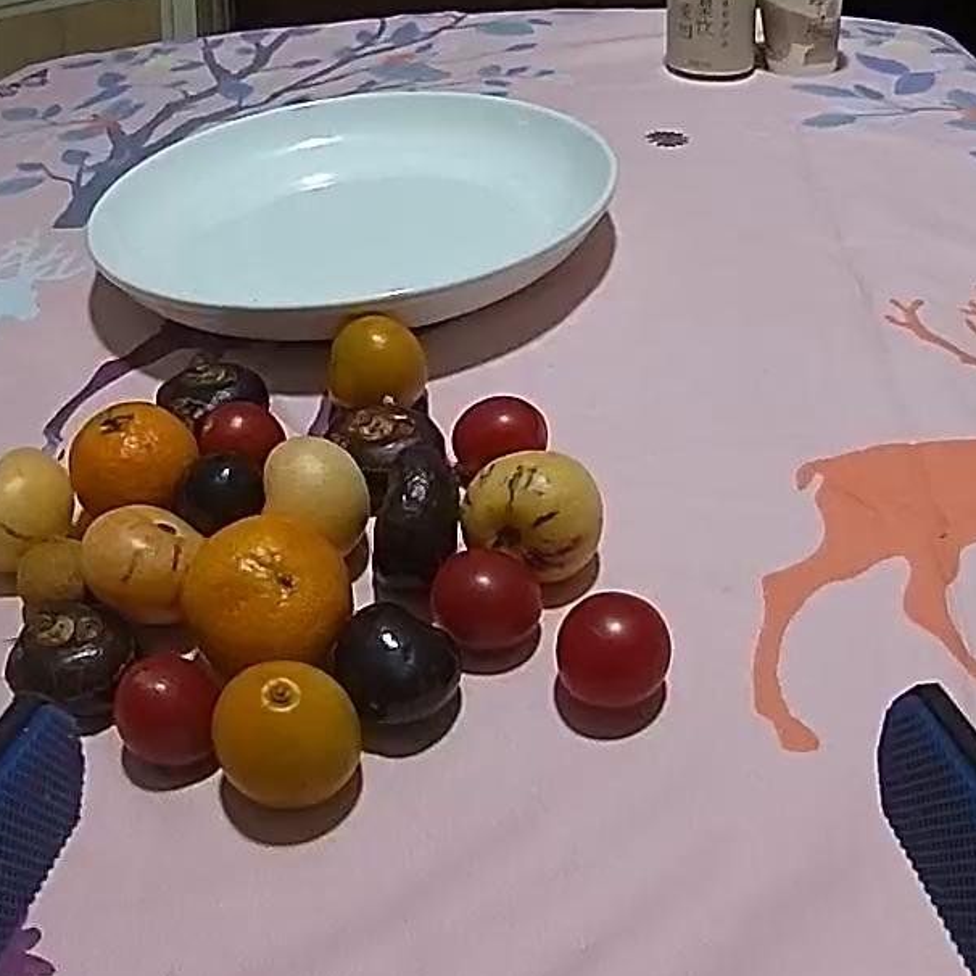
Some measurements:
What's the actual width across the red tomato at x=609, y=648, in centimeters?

3.0 cm

